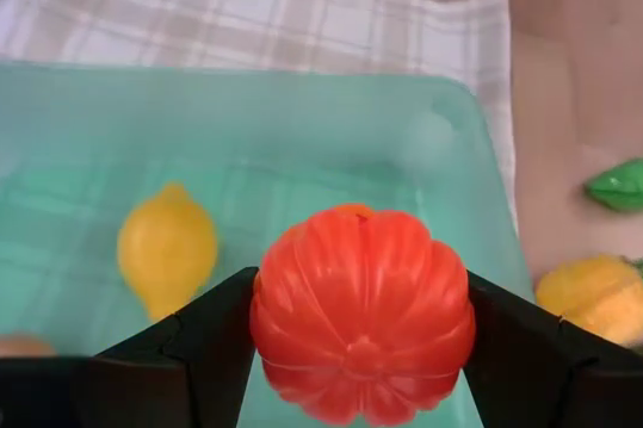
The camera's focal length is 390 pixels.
Q: To shift a digital zoom from framing the yellow fruit at column 167, row 239 to framing the orange pumpkin-shaped fruit at column 363, row 327, which horizontal direction must the view pan in the image, right or left?
A: Right
Q: Pulling the yellow fruit at column 167, row 239 to centre it in the picture: is the leading edge its left or right side?
A: Right
